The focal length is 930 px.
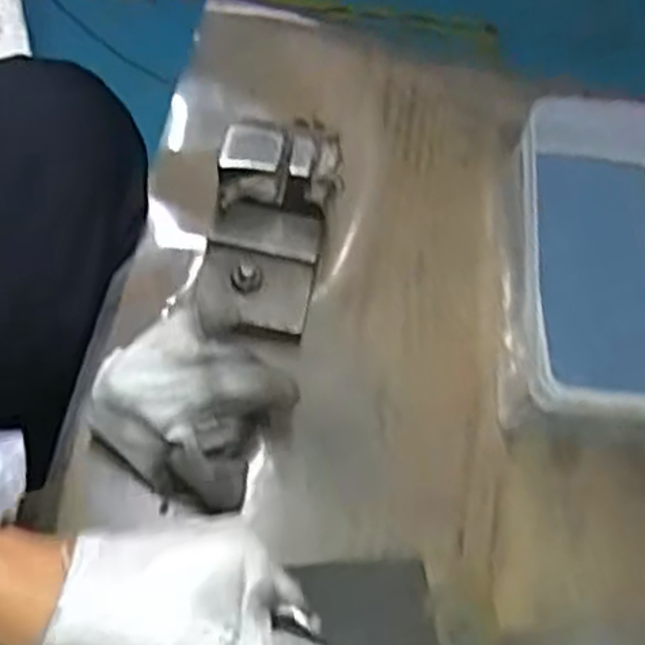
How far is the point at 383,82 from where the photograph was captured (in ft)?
1.968

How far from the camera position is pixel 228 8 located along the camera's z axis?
63.3 cm

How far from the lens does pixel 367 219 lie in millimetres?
570

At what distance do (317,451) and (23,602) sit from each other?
199mm

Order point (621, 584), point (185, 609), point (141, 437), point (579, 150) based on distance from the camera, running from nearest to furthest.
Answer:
point (185, 609) → point (141, 437) → point (621, 584) → point (579, 150)

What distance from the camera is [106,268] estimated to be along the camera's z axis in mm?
496

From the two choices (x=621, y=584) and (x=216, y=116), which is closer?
(x=621, y=584)

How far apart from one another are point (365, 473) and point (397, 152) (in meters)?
0.211

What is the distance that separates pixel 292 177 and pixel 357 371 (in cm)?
11.9

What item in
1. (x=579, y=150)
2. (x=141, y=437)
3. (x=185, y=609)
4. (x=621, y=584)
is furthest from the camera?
(x=579, y=150)

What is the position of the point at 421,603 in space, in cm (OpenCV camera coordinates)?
(4.8, 13.6, 47.4)

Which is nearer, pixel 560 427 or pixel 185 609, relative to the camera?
pixel 185 609

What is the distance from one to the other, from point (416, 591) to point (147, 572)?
0.575 feet

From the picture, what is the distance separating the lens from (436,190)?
59.2cm

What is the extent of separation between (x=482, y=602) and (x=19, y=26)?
48.6 cm

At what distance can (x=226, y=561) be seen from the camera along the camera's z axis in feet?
1.157

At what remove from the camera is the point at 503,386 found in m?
0.534

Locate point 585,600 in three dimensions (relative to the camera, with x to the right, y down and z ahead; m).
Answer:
(0.132, 0.139, 0.492)

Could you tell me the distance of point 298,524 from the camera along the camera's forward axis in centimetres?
48.3

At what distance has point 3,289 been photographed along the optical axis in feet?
1.569

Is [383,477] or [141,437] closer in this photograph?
[141,437]

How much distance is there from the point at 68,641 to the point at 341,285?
27.1cm

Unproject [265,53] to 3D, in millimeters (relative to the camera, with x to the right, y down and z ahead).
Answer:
(-38, -179, 605)
